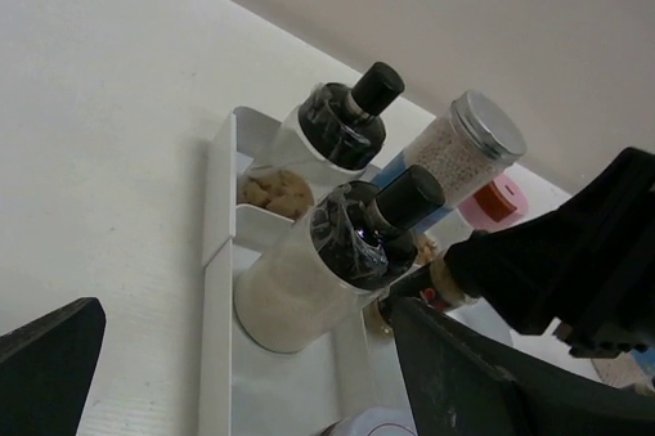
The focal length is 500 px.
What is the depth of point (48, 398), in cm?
11.4
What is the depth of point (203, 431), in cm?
26.3
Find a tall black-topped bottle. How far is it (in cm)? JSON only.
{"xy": [324, 144], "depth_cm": 31.4}
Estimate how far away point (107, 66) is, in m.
0.397
